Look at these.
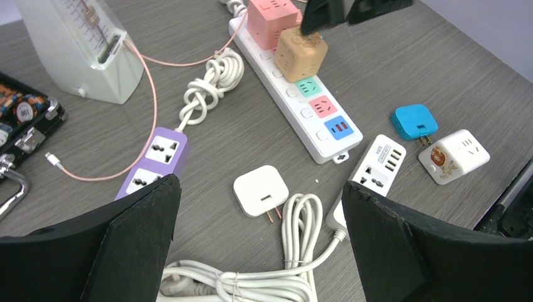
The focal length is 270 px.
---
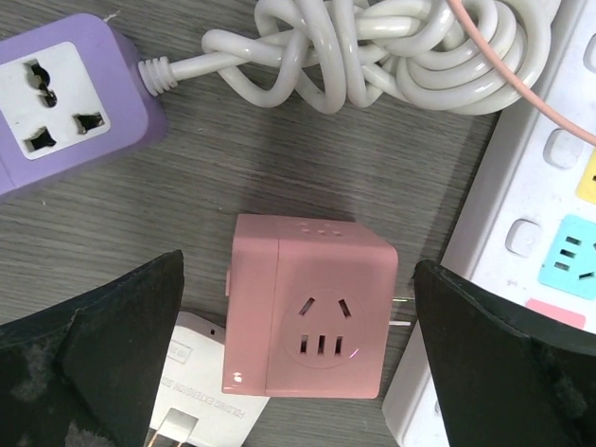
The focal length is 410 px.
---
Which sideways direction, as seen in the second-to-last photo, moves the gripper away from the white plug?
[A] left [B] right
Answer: A
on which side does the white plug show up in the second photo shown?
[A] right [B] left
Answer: B
